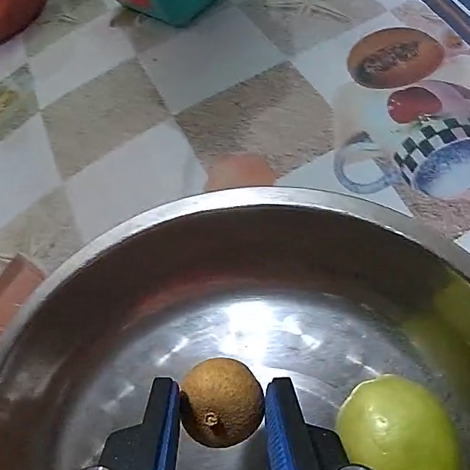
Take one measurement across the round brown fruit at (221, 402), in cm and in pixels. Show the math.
Real size ≈ 2.6 cm
Edges: (220, 358), (224, 447)
Size in pixels = √((224 - 220)² + (447 - 358)²) = 89 px
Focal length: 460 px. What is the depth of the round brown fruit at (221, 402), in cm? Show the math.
Distance from the camera = focal length × real size / size in pixels = 460 × 2.6 / 89 = 13.4 cm
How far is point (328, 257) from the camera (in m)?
0.16
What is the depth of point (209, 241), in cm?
17.2
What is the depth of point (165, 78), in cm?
23.2
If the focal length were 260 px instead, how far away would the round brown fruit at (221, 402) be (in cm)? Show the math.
Distance from the camera = focal length × real size / size in pixels = 260 × 2.6 / 89 = 7.6 cm
